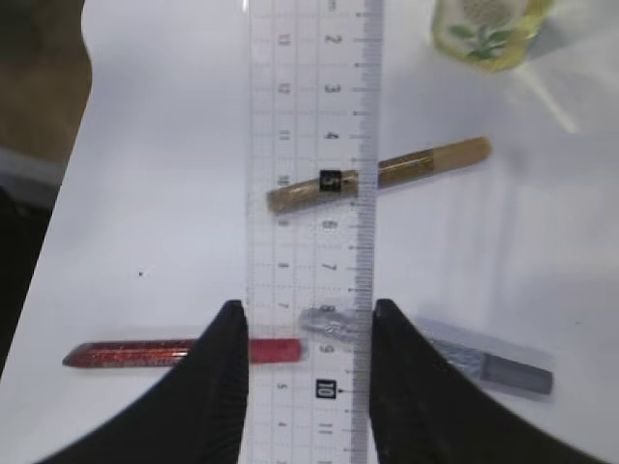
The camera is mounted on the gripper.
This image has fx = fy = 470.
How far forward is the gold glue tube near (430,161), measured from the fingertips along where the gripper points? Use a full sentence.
The gripper's remaining advance to be level with the gold glue tube near (430,161) is 157 millimetres.

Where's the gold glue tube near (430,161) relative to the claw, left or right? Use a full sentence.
The gold glue tube near (430,161) lies to the gripper's right.

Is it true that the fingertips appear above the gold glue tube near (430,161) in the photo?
No.

